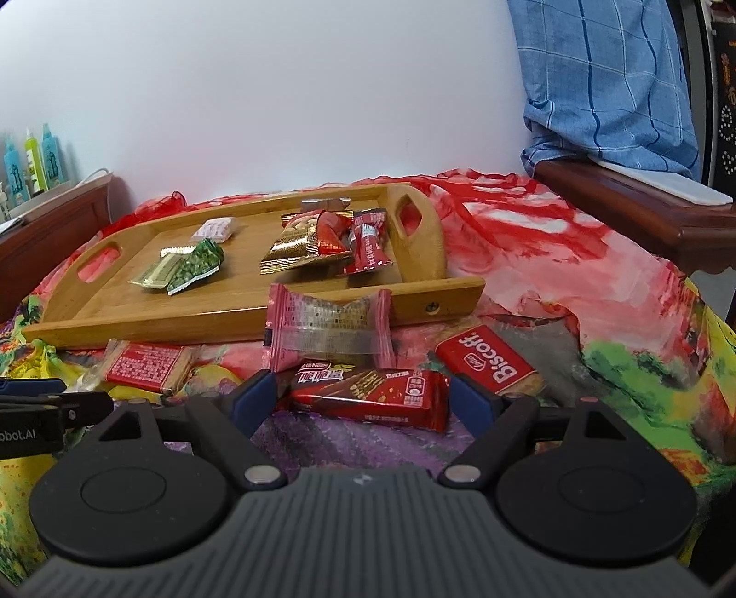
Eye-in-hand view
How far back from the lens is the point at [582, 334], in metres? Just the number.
0.176
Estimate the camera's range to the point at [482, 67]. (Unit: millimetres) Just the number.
547
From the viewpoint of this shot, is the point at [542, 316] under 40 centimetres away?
yes
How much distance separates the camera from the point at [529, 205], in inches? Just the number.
16.2
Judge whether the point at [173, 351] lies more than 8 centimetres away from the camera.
yes
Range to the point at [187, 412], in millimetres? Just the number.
79
